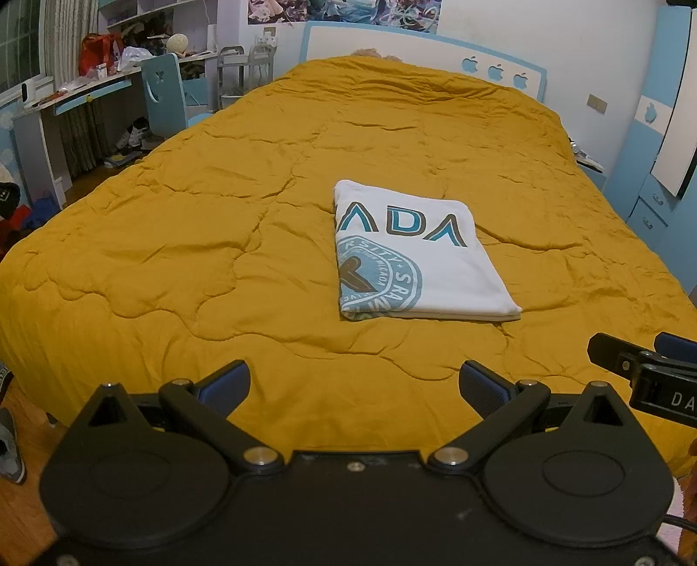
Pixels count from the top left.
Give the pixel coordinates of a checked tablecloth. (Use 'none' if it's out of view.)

none

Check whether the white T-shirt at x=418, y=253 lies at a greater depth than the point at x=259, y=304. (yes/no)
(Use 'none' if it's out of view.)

yes

